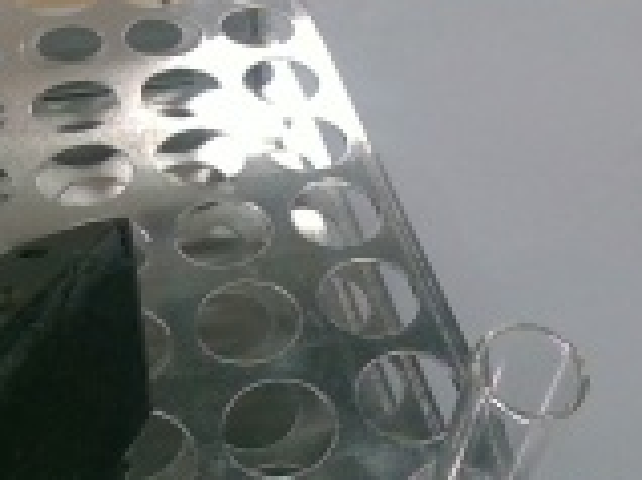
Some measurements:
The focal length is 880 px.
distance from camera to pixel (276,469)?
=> It's roughly 14.5 centimeters from the lens.
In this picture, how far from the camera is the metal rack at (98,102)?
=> The depth is 20.9 centimeters.
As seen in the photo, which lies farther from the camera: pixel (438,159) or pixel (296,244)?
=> I'd go with pixel (438,159).
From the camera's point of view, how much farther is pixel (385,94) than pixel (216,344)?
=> 17.3 centimeters.
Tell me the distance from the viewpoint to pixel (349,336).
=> Around 16.4 centimeters.
